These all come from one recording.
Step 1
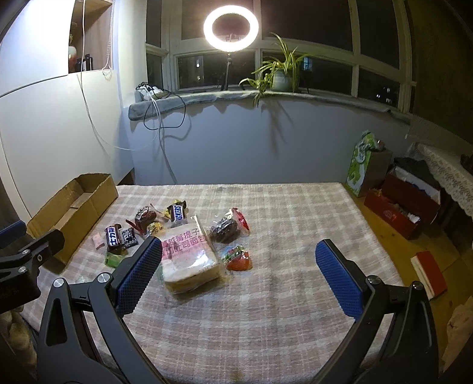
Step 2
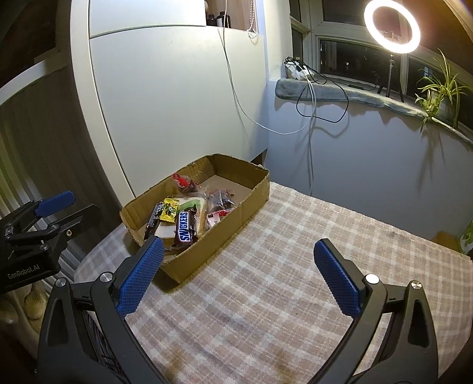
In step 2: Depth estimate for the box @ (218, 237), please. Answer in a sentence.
The box @ (218, 237) lies at roughly 27.9 cm from the camera.
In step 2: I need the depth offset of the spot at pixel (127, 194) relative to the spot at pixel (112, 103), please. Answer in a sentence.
The extra depth of the spot at pixel (127, 194) over the spot at pixel (112, 103) is 9.2 cm.
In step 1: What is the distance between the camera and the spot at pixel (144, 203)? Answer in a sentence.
Looking through the camera, the spot at pixel (144, 203) is about 40.3 cm away.
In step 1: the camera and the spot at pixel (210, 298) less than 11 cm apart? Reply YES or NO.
NO
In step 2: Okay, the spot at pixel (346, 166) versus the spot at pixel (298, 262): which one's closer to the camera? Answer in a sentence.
Of the spot at pixel (346, 166) and the spot at pixel (298, 262), the lower depth value goes to the spot at pixel (298, 262).
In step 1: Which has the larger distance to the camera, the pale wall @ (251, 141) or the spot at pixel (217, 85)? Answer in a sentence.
When the pale wall @ (251, 141) and the spot at pixel (217, 85) are compared by camera distance, the farther is the spot at pixel (217, 85).
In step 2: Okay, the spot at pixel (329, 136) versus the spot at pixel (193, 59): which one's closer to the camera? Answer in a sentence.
Out of the spot at pixel (329, 136) and the spot at pixel (193, 59), closest to the camera is the spot at pixel (193, 59).
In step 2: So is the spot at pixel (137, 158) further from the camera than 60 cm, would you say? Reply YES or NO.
NO
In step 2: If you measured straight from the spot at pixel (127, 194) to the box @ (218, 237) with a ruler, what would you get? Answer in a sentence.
The direct distance between the spot at pixel (127, 194) and the box @ (218, 237) works out to 23.0 cm.
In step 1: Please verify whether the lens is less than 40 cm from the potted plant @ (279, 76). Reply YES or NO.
NO
